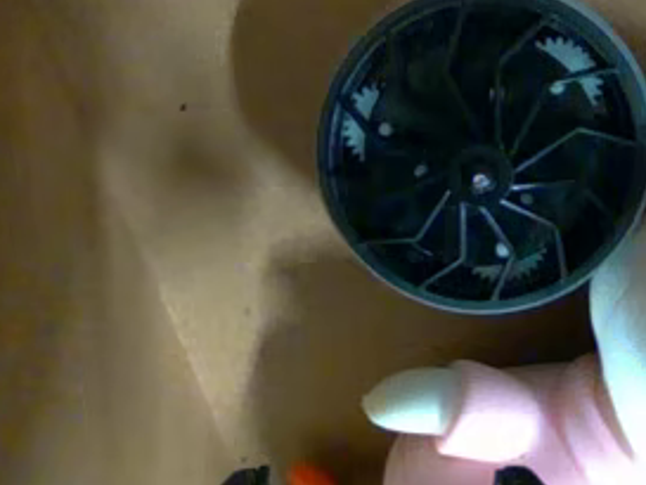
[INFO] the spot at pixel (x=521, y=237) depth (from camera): 0.117 meters.
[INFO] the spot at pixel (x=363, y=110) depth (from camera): 0.119 meters.
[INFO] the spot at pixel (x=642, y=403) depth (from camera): 0.109 meters.
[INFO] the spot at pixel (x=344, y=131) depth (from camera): 0.120 meters.
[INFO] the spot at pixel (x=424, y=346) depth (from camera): 0.153 meters.
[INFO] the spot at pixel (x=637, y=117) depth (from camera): 0.108 meters.
